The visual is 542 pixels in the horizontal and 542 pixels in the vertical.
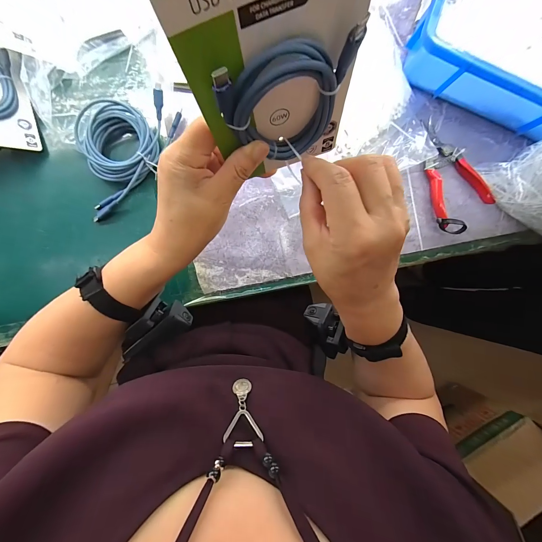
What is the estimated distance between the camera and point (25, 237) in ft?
1.070

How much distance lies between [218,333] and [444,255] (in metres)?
0.364

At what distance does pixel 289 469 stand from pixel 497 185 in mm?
476

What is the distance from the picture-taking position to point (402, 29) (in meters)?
0.388

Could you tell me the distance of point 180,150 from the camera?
0.578ft

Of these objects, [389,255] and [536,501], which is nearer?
[389,255]

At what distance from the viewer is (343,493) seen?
17.4 cm

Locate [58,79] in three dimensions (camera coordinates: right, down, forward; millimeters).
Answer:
(-262, -237, 315)

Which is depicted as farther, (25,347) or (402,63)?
(402,63)

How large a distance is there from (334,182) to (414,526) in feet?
0.725

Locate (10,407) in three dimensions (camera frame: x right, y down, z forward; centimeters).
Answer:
(-21.4, 11.2, 21.0)

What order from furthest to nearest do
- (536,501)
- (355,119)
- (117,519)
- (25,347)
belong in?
(536,501)
(355,119)
(25,347)
(117,519)

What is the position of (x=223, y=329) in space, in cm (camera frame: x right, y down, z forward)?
(-7.1, 8.6, 37.8)

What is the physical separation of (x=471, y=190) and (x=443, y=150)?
7.6 cm

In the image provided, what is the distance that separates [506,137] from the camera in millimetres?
403

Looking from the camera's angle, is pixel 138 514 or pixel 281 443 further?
pixel 281 443

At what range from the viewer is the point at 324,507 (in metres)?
0.168

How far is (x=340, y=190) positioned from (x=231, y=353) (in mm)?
294

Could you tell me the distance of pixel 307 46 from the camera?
13.2 cm

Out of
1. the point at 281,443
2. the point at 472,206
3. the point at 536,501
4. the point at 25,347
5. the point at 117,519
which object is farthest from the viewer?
the point at 536,501

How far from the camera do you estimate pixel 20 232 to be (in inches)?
12.78

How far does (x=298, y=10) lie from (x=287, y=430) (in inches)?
10.60

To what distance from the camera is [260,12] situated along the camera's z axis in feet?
0.380
